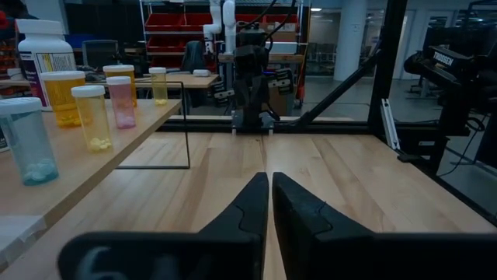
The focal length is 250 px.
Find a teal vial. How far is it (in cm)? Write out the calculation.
Location: (27, 140)
Opposite edges: (16, 98), (39, 184)
Apparent size = √((39 − 16)² + (184 − 98)²) = 89 px
True size ≈ 6.5 cm
Depth = focal length × true size / apparent size = 250 × 6.5 / 89 = 18.3 cm
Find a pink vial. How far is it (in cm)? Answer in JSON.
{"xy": [121, 102], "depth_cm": 30.6}
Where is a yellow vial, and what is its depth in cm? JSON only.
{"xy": [94, 117], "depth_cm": 23.7}
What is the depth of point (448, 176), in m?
2.43
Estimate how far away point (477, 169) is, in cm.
256.2
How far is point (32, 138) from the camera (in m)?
0.18
